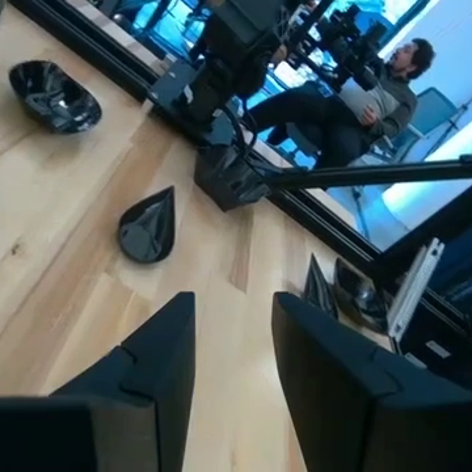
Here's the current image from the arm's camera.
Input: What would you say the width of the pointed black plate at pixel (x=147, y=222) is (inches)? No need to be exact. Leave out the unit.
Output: 2
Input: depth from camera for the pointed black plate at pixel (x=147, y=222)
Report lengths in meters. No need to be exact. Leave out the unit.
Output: 0.36
